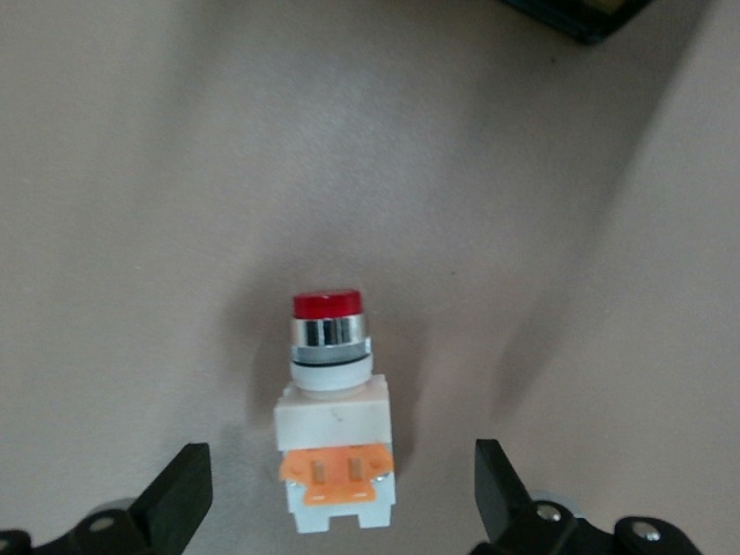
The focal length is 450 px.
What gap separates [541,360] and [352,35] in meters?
0.137

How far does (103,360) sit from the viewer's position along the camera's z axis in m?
0.163

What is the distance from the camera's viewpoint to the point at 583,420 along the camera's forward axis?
0.560ft

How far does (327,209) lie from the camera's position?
0.161 metres

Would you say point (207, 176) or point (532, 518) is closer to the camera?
point (532, 518)

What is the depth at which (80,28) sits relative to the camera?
6.05 inches

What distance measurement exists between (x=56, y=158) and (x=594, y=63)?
19.5cm

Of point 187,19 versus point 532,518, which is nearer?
point 532,518

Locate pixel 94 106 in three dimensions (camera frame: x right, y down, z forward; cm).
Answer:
(-9.8, -6.2, 15.6)

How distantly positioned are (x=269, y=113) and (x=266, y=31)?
2.8cm

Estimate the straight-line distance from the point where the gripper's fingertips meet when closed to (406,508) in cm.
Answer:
3.4

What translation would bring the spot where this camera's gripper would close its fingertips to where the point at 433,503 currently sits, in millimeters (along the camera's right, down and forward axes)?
(33, 23, 7)

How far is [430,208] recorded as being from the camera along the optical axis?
162 millimetres

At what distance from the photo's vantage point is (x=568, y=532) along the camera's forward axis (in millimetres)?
98

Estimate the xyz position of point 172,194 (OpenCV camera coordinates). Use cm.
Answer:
(-7.2, -3.1, 15.9)

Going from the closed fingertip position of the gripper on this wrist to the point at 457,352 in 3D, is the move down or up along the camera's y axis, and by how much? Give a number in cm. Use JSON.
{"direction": "up", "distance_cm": 3.6}

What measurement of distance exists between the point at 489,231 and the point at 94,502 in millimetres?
179

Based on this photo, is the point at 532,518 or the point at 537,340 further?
the point at 537,340

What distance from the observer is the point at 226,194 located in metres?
0.160

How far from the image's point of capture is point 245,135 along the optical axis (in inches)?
6.23

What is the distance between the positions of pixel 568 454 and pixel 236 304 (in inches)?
5.44

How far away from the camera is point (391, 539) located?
0.565ft

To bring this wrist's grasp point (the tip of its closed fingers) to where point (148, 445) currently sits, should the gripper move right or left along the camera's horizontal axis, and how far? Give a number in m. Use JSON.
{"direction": "left", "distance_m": 0.074}

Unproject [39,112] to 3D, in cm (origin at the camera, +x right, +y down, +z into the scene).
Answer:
(-11.7, -5.9, 15.5)

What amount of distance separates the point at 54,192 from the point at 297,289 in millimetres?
92
